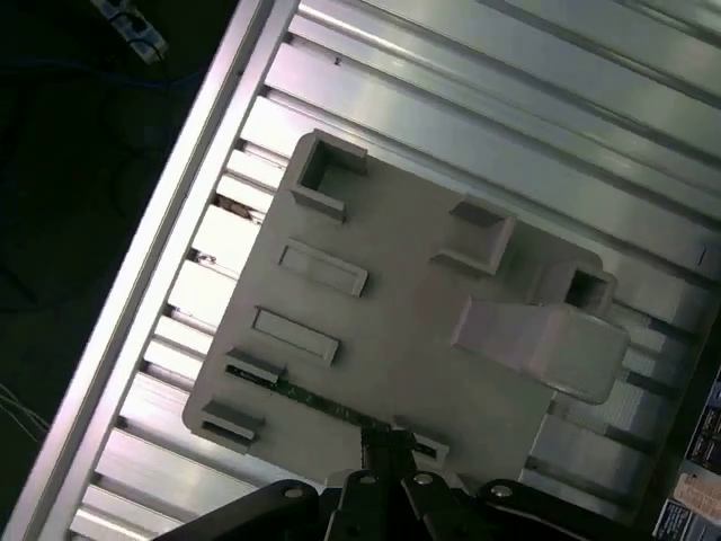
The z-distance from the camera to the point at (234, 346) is 0.284 metres.
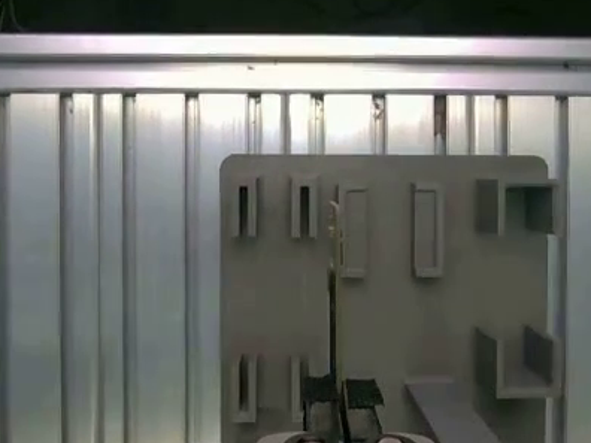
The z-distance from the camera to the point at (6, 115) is 0.374 metres.
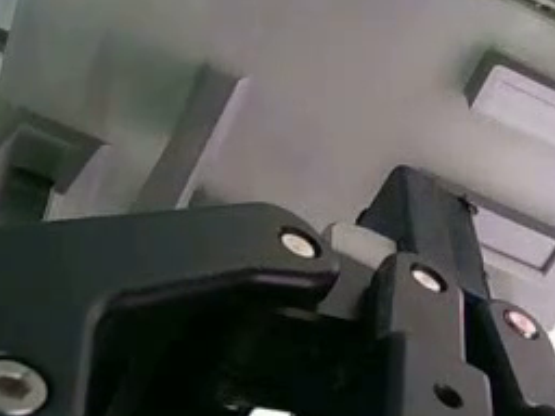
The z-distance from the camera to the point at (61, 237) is 0.097 metres.
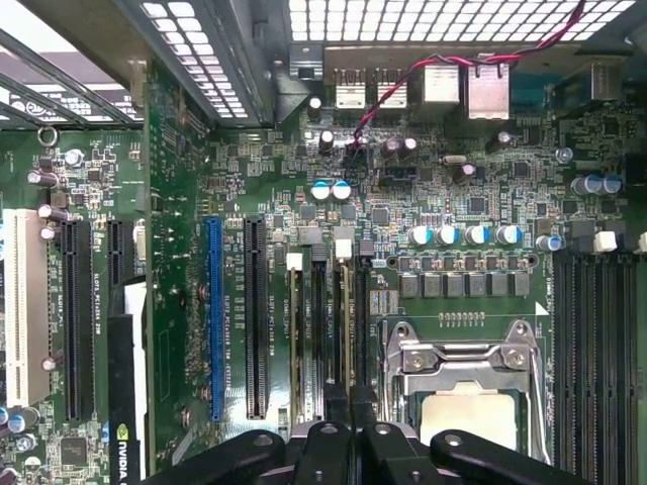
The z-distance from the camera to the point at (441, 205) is 0.187 metres.
